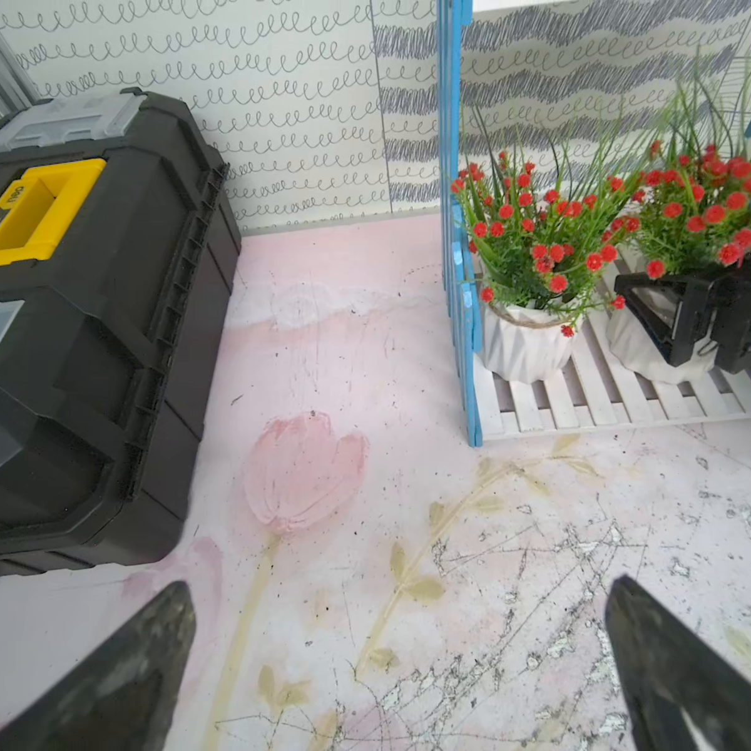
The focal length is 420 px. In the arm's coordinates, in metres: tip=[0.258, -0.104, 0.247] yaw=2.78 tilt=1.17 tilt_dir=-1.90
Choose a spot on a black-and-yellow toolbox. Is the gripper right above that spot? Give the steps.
Black-and-yellow toolbox: at (14, 340)
Spot straight below the gripper: (427, 696)
Gap right in the image: about -0.220 m
Gap up in the image: about 0.138 m
Image right, in the arm's axes = (cos(yaw), sin(yaw)) = (cos(2.78), sin(2.78)) = (-0.935, 0.354)
Image up, in the arm's axes = (-sin(yaw), cos(yaw)) = (-0.354, -0.935)
Move = gap right * image right + gap up * image up = -0.220 * (-0.935, 0.354) + 0.138 * (-0.354, -0.935) = (0.157, -0.207) m
Goal = tip + move = (0.258, -0.104) + (0.157, -0.207) = (0.415, -0.311) m
Length of the move = sqrt(0.157^2 + (-0.207)^2) = 0.260 m
Lined up (within 0.02 m)? 0.260 >= 0.02, so no
